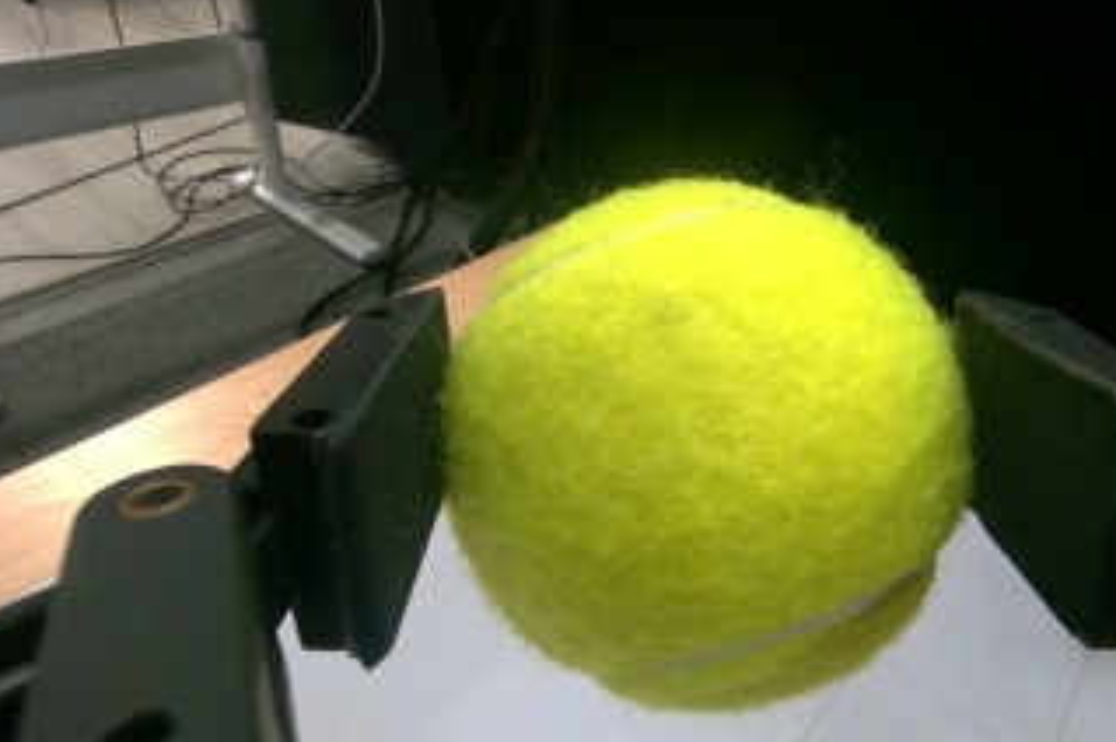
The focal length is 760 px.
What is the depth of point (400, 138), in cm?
188.1
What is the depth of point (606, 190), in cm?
161.8
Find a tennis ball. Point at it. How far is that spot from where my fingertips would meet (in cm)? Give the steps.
Where the fingertips would meet: pixel (683, 376), depth ≈ 10.8 cm
Tennis ball: pixel (708, 414), depth ≈ 8.6 cm
Ahead = object depth - fingertip depth = 8.6 - 10.8 = -2.2 cm
Right of the fingertips ≈ 0.2 cm
Down from the fingertips ≈ 0.5 cm
Distance = sqrt(ahead^2 + right^2 + down^2) = sqrt((-2.2)^2 + 0.2^2 + 0.5^2) = 2.3 cm
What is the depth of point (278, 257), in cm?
174.8
